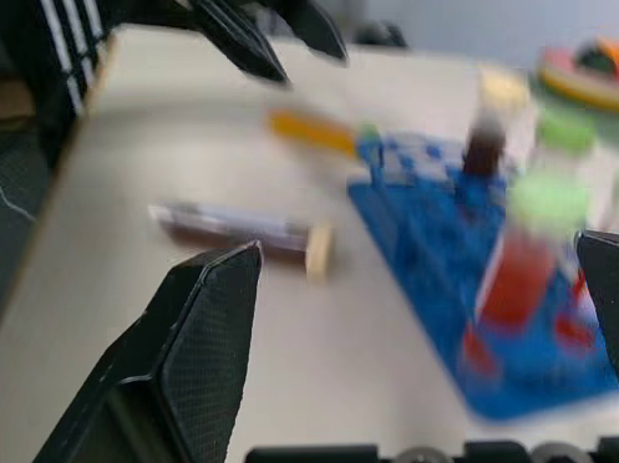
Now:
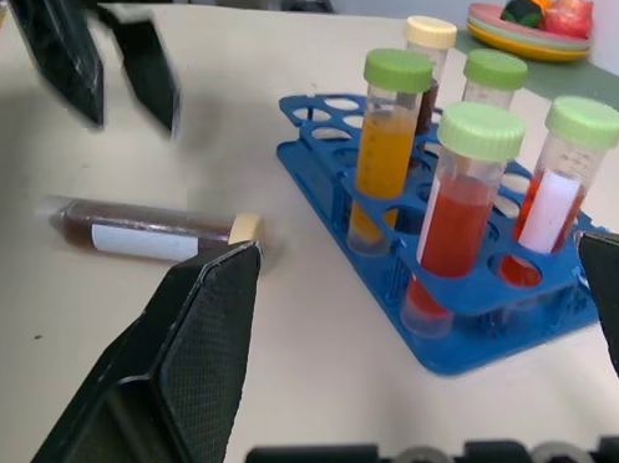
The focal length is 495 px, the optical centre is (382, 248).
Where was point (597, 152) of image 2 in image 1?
out of view
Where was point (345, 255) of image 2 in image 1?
[405, 296]
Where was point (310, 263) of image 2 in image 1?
[372, 301]
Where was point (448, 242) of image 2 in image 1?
[508, 300]
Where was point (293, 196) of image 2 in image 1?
[360, 233]
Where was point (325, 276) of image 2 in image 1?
[385, 315]
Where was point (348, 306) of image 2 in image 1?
[404, 347]
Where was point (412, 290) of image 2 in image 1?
[468, 340]
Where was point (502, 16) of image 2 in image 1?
[575, 64]
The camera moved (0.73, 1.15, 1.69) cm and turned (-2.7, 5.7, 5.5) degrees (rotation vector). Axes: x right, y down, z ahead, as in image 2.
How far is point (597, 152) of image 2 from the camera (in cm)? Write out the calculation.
Same point in image 1: out of view, so can't triangulate
Depth ≈ 22.1 cm
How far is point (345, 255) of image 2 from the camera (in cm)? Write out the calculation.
Same point in image 1: (405, 296)
Lens distortion: small
Corrected for the turn = (405, 296) rotated by (2.7, -5.7, -5.5) degrees = (359, 273)
Disparity in y = 273 - 255 = 18 px
Pixels from centre = 273 - 248 = 25 px
Depth = (focal length × move down - pixels from centre × move ahead) / disparity = (495 × 1.15 - 25 × 1.69) / 18 = (569.25 - 42.25) / 18 = 527 / 18 = 29.3 cm
